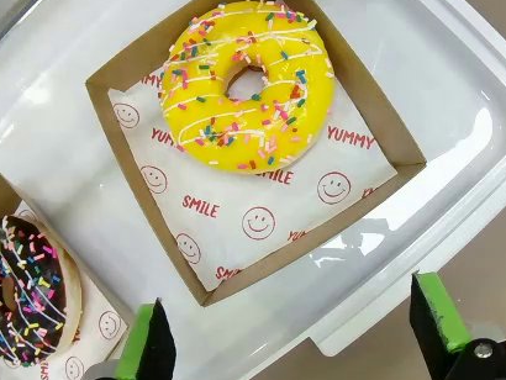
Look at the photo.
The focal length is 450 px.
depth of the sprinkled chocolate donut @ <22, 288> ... 0.219 m.
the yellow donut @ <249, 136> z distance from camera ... 0.215 m.
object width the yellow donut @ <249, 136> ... 0.088 m.
